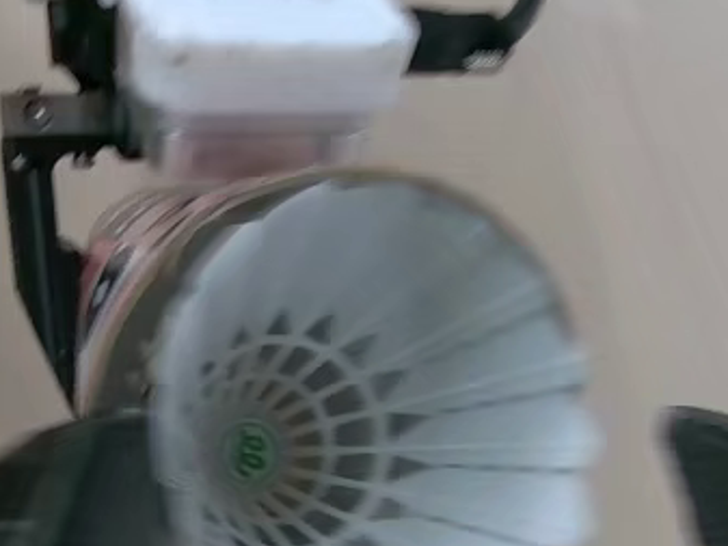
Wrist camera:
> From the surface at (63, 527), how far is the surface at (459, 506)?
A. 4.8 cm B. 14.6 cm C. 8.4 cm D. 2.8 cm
C
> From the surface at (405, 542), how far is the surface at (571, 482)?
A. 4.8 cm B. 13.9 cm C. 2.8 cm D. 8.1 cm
C
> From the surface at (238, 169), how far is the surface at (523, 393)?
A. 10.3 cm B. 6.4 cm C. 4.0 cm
B
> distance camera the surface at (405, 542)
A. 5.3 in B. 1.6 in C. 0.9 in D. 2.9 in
A
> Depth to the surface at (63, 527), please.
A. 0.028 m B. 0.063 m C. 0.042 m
B
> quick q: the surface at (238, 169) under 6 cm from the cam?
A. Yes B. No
B
